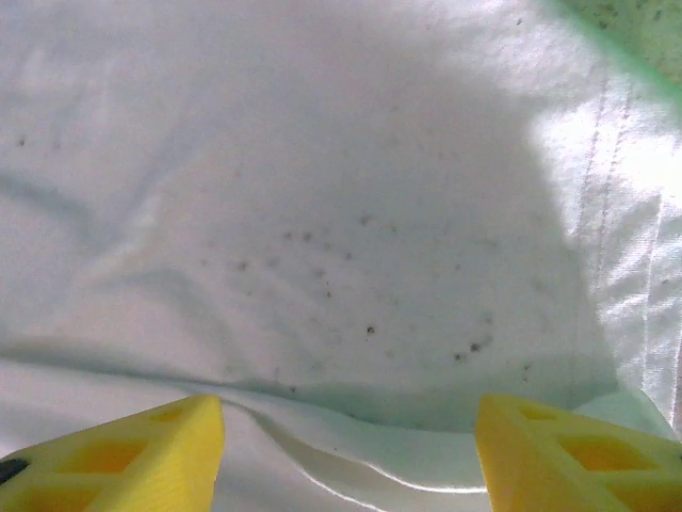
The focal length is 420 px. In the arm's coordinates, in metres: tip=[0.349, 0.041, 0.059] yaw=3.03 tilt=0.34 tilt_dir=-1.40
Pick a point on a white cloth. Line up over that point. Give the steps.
White cloth: pixel (346, 218)
Spot straight below the gripper: (362, 342)
Gap right in the image ~ -0.005 m
Gap up in the image ~ 0.043 m
Image right, in the arm's axes = (cos(yaw), sin(yaw)) = (cos(3.03), sin(3.03)) = (-0.994, 0.111)
Image up, in the arm's axes = (-sin(yaw), cos(yaw)) = (-0.111, -0.994)
Move = gap right * image right + gap up * image up = -0.005 * (-0.994, 0.111) + 0.043 * (-0.111, -0.994) = (0.000, -0.043) m
New position = tip + move = (0.349, 0.041) + (0.000, -0.043) = (0.349, -0.002) m
Distance to move = sqrt(0.000**2 + (-0.043)**2) = 0.043 m
Lined up before moving (within 0.02 m)? 0.043 >= 0.02, so no
